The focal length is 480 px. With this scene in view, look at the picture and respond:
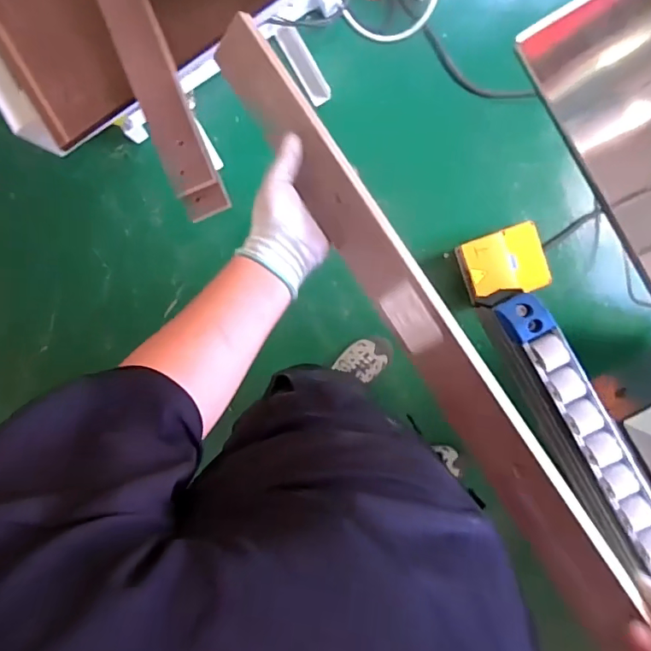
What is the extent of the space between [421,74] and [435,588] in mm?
1480

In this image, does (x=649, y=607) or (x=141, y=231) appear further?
(x=141, y=231)

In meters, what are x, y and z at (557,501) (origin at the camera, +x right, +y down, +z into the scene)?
(0.210, 0.161, 0.453)

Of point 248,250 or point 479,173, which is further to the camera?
point 479,173

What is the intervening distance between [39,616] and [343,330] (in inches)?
52.57

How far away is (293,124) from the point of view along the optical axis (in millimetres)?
491

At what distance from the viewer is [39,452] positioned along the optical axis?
28.4cm

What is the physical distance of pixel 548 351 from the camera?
51.2 centimetres

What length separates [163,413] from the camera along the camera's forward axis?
37.5cm

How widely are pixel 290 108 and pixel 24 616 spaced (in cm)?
46.8

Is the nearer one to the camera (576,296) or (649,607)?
(649,607)

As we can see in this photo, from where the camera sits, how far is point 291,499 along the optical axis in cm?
29.7

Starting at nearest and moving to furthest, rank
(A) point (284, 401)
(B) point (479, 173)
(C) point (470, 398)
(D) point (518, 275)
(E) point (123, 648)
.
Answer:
(E) point (123, 648) < (C) point (470, 398) < (A) point (284, 401) < (D) point (518, 275) < (B) point (479, 173)

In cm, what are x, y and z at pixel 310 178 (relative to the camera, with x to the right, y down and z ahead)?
(-1.7, -15.4, 50.5)

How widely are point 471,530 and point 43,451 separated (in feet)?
1.067

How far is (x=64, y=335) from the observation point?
148.5 centimetres

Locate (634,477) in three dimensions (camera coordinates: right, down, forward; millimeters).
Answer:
(316, 157, 517)

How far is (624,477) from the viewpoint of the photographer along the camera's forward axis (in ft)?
1.707

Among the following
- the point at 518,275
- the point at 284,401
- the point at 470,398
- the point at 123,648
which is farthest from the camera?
the point at 518,275

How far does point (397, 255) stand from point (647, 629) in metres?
0.391

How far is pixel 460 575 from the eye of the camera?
336 mm

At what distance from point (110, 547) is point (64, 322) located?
148.8cm

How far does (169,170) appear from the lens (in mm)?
631
